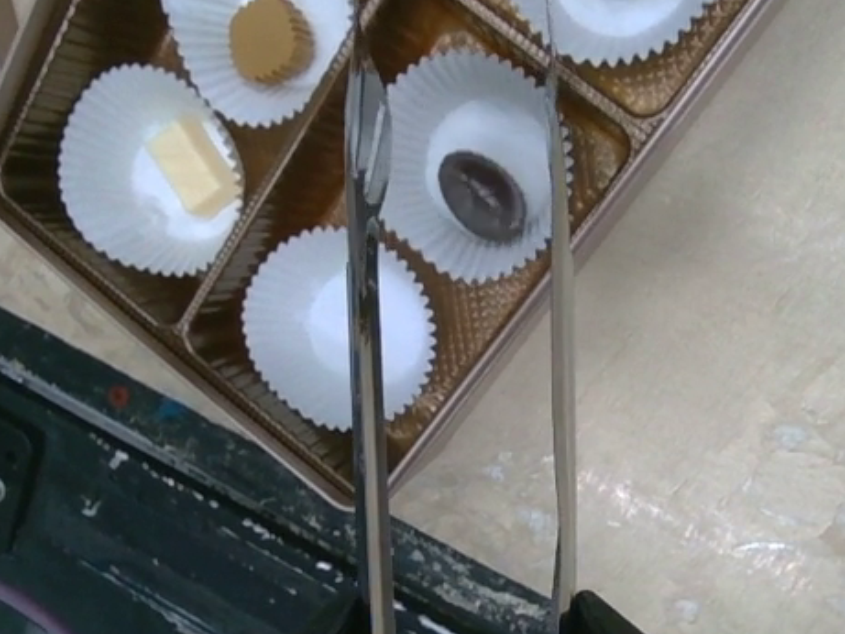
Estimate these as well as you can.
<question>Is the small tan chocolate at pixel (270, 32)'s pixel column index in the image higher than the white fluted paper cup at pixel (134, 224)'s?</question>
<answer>Yes</answer>
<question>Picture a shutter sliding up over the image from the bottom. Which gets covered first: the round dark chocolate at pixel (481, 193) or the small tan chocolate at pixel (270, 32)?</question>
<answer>The round dark chocolate</answer>
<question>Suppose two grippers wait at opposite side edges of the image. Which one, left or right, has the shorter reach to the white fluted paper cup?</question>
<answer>Left</answer>
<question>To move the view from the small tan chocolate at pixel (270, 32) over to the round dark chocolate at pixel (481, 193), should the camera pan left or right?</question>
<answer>Right</answer>
